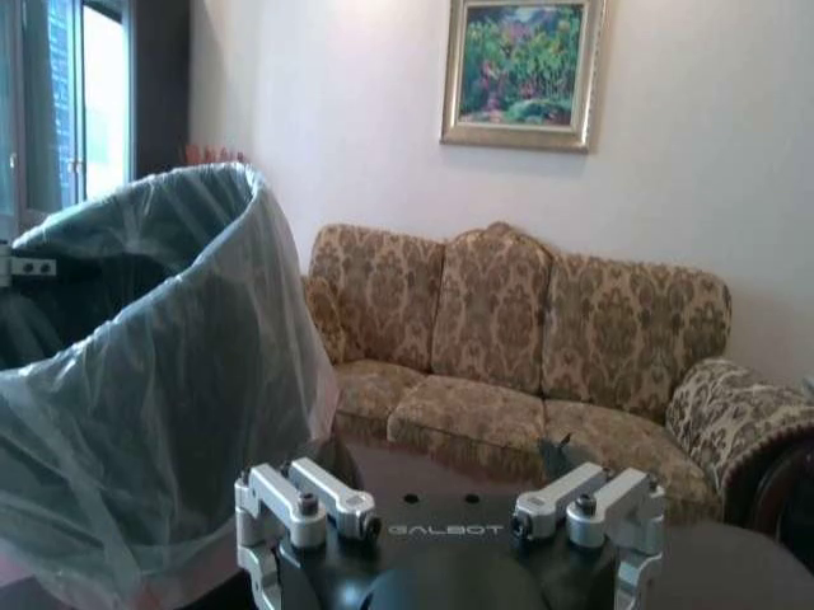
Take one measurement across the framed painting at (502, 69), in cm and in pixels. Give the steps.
Physical span ≈ 79.1 cm
Edges: (447, 66), (596, 76)
Span in the image = sqrt((596 - 447)^2 + (76 - 66)^2) = 149 px
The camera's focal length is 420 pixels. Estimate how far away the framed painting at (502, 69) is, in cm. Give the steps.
Distance from the camera = focal length * physical span / span in the image = 420 * 79.1 / 149 = 223.0 cm
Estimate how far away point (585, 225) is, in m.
2.221
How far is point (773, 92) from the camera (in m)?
1.943
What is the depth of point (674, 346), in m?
1.806
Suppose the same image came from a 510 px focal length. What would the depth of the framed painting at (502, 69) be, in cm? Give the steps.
Distance from the camera = focal length * physical span / span in the image = 510 * 79.1 / 149 = 270.7 cm
